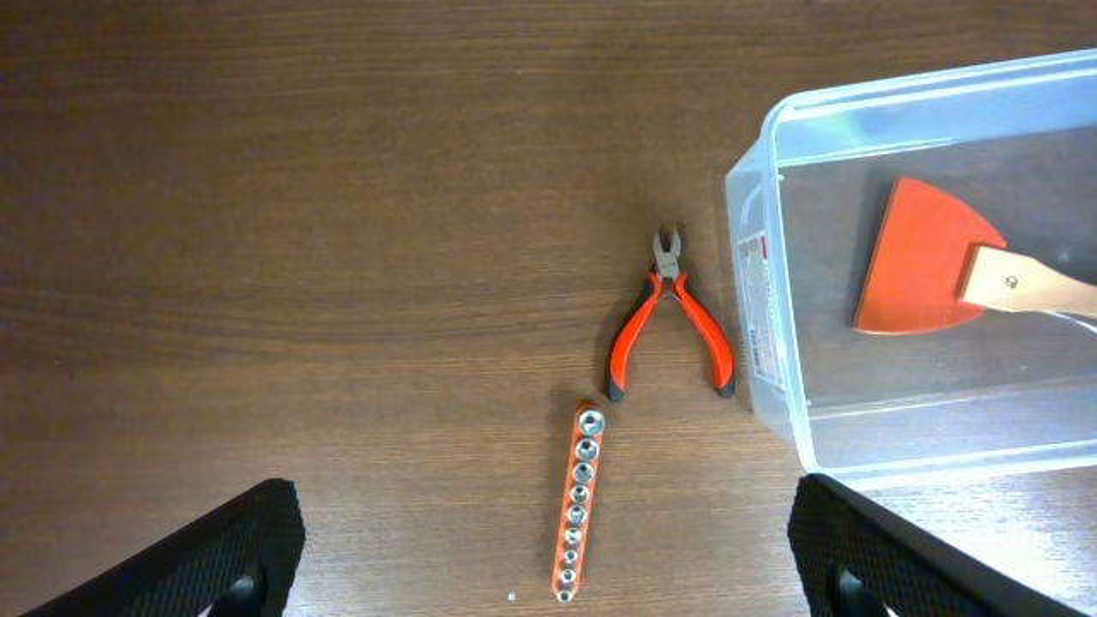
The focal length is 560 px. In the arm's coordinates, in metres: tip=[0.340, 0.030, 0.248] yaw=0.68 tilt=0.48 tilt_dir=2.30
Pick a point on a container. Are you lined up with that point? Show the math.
Container: pixel (962, 401)
Spot straight below the gripper: (559, 370)
Error right in the image ≈ 0.259 m
Error up in the image ≈ -0.017 m
Image right, in the arm's axes = (cos(yaw), sin(yaw)) = (cos(0.68), sin(0.68)) = (0.778, 0.629)
Image up, in the arm's axes = (-sin(yaw), cos(yaw)) = (-0.629, 0.778)
Move = error right × image right + error up × image up = 0.259 × (0.778, 0.629) + (-0.017) × (-0.629, 0.778) = (0.212, 0.150) m
Goal = tip + move = (0.340, 0.030) + (0.212, 0.150) = (0.552, 0.180) m
Length of the move = √(0.212² + 0.150²) = 0.260 m
Lined up (within 0.02 m)? 0.260 ≥ 0.02, so no
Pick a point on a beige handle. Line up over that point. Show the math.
Beige handle: pixel (1015, 283)
Spot straight below the gripper: (559, 370)
Error right in the image ≈ 0.272 m
Error up in the image ≈ 0.057 m
Image right, in the arm's axes = (cos(yaw), sin(yaw)) = (cos(0.68), sin(0.68)) = (0.778, 0.629)
Image up, in the arm's axes = (-sin(yaw), cos(yaw)) = (-0.629, 0.778)
Move = error right × image right + error up × image up = 0.272 × (0.778, 0.629) + 0.057 × (-0.629, 0.778) = (0.176, 0.215) m
Goal = tip + move = (0.340, 0.030) + (0.176, 0.215) = (0.516, 0.245) m
Length of the move = √(0.176² + 0.215²) = 0.278 m
Lined up already (within 0.02 m)? 0.278 ≥ 0.02, so no
